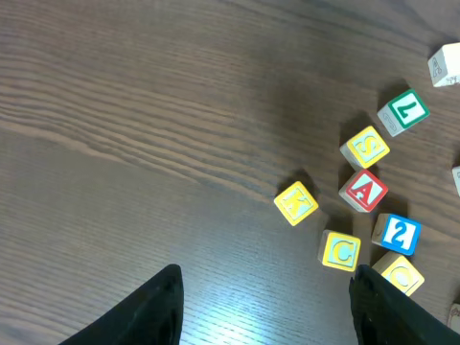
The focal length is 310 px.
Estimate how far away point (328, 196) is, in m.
0.310
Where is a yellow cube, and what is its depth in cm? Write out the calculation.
Pixel: (339, 245)
Edge pixels: (320, 246), (358, 255)
Size in pixels = sqrt((358 - 320)**2 + (255 - 246)**2) = 39 px
True size ~ 3.3 cm
Distance from the camera = focal length * true size / size in pixels = 310 * 3.3 / 39 = 26.2 cm
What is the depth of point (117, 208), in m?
0.316
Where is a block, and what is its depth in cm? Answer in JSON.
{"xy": [454, 66], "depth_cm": 29.0}
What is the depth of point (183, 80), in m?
0.329
